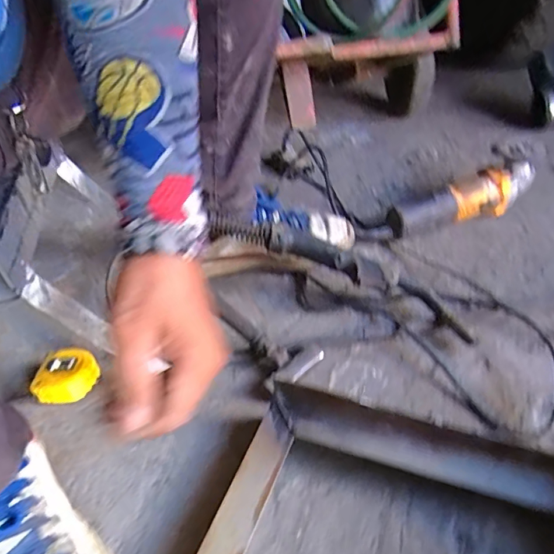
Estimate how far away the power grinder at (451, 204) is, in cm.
73.3
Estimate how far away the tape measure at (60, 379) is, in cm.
52.8
